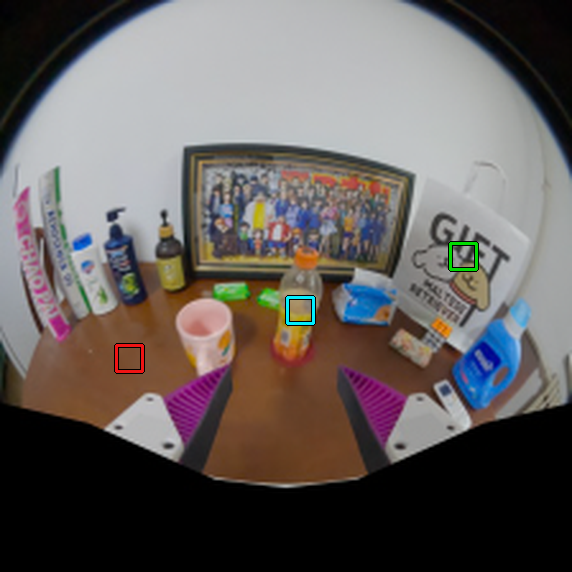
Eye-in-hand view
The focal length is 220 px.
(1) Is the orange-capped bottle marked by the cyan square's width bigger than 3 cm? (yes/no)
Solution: yes
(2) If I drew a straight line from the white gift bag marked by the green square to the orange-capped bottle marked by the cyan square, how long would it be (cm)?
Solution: about 39.9 cm
